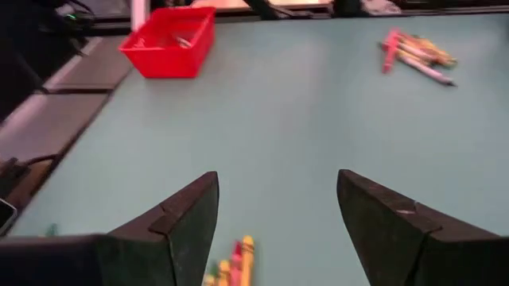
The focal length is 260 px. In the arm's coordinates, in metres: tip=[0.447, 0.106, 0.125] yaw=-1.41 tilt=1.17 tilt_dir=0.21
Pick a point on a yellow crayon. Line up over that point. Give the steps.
Yellow crayon: pixel (248, 243)
Where the gripper would land: (283, 283)
Error right in the image: about -0.026 m
Error up in the image: about 0.028 m
Image right, in the arm's axes = (cos(yaw), sin(yaw)) = (cos(-1.41), sin(-1.41)) = (0.160, -0.987)
Image up, in the arm's axes = (-sin(yaw), cos(yaw)) = (0.987, 0.160)
Move = error right * image right + error up * image up = -0.026 * (0.160, -0.987) + 0.028 * (0.987, 0.160) = (0.023, 0.030) m
New position = tip + move = (0.447, 0.106) + (0.023, 0.030) = (0.470, 0.136) m
Length of the move = sqrt(0.023^2 + 0.030^2) = 0.038 m
Lined up before moving (within 0.02 m)? 0.038 >= 0.02, so no
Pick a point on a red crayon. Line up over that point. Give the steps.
Red crayon: pixel (235, 269)
Where the gripper would land: (283, 283)
Error right in the image: about -0.036 m
Error up in the image: about 0.008 m
Image right, in the arm's axes = (cos(yaw), sin(yaw)) = (cos(-1.41), sin(-1.41)) = (0.160, -0.987)
Image up, in the arm's axes = (-sin(yaw), cos(yaw)) = (0.987, 0.160)
Move = error right * image right + error up * image up = -0.036 * (0.160, -0.987) + 0.008 * (0.987, 0.160) = (0.002, 0.037) m
New position = tip + move = (0.447, 0.106) + (0.002, 0.037) = (0.449, 0.143) m
Length of the move = sqrt(0.002^2 + 0.037^2) = 0.037 m
Lined up before moving (within 0.02 m)? 0.037 >= 0.02, so no
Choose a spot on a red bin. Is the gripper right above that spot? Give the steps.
Red bin: pixel (170, 50)
Where the gripper would land: (283, 283)
Error right in the image: about -0.134 m
Error up in the image: about 0.279 m
Image right, in the arm's axes = (cos(yaw), sin(yaw)) = (cos(-1.41), sin(-1.41)) = (0.160, -0.987)
Image up, in the arm's axes = (-sin(yaw), cos(yaw)) = (0.987, 0.160)
Move = error right * image right + error up * image up = -0.134 * (0.160, -0.987) + 0.279 * (0.987, 0.160) = (0.254, 0.177) m
New position = tip + move = (0.447, 0.106) + (0.254, 0.177) = (0.701, 0.283) m
Length of the move = sqrt(0.254^2 + 0.177^2) = 0.310 m
Lined up (within 0.02 m)? 0.310 >= 0.02, so no
